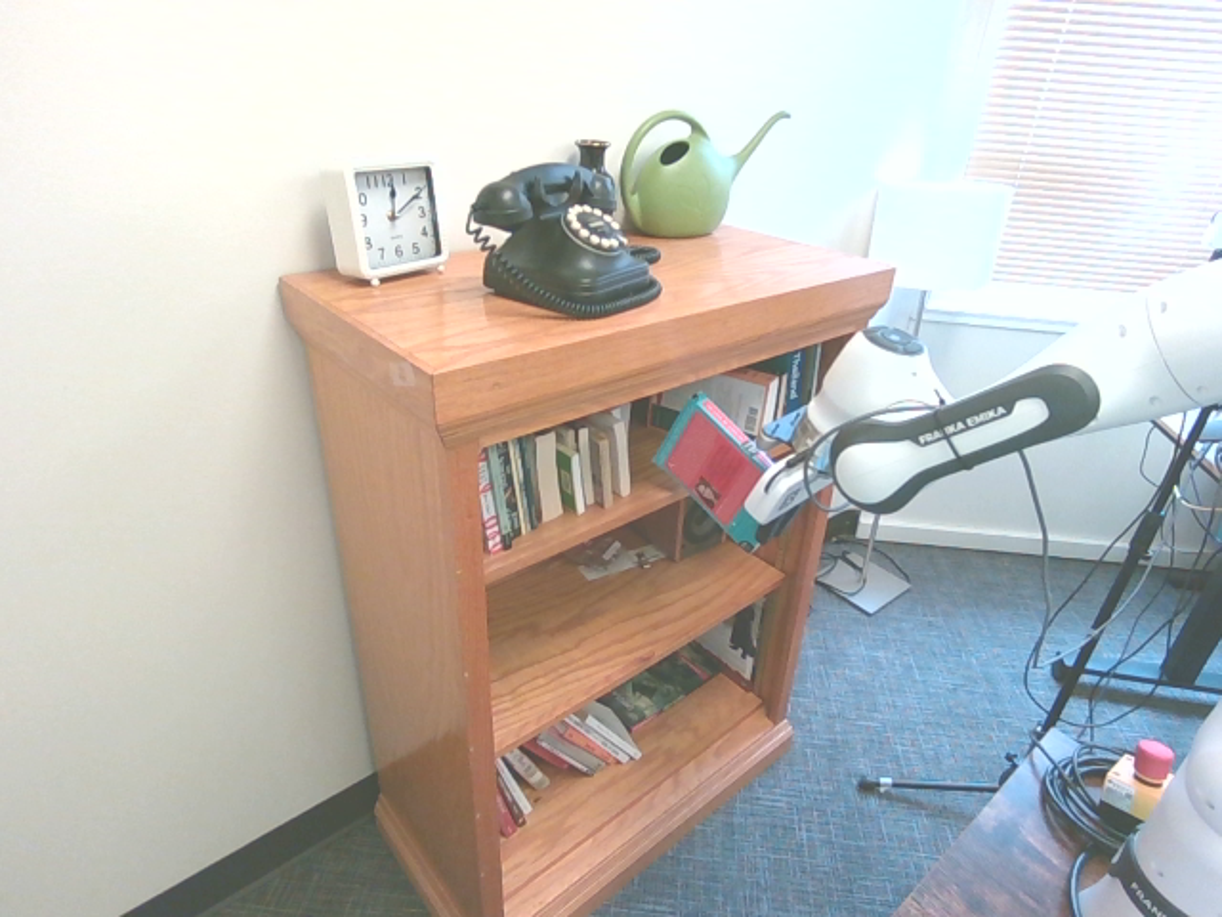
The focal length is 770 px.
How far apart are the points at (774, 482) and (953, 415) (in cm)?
23.8
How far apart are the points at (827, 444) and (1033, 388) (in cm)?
26.5
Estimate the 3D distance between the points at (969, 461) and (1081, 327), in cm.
14.5
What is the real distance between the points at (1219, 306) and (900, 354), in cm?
27.5
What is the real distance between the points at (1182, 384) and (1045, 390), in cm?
9.6
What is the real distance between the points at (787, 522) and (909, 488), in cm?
30.6
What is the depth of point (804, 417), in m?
0.914
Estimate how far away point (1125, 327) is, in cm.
62.8
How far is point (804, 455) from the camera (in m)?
0.905
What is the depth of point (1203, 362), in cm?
59.2
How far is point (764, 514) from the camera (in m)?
0.919
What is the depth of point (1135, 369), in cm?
62.2
